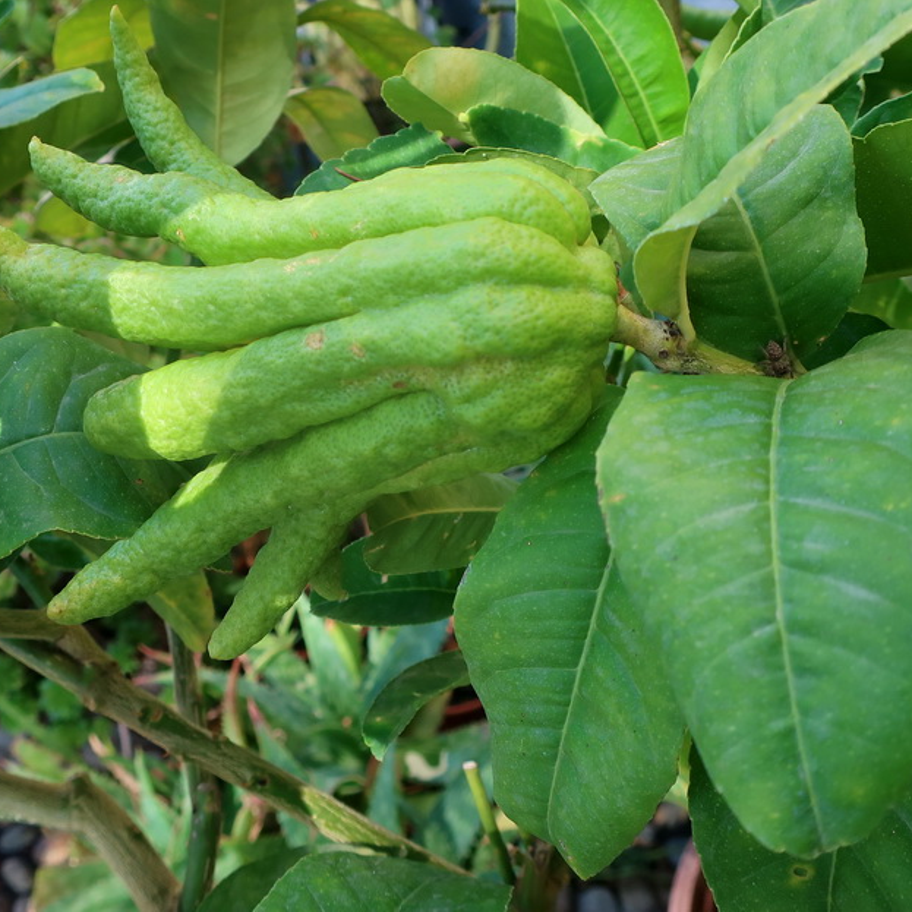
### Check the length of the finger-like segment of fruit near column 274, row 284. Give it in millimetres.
161 millimetres

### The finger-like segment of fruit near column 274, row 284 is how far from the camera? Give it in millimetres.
371 millimetres

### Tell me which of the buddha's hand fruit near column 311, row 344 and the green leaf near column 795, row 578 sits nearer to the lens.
the green leaf

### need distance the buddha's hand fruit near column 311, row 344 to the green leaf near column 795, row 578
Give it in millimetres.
131 millimetres

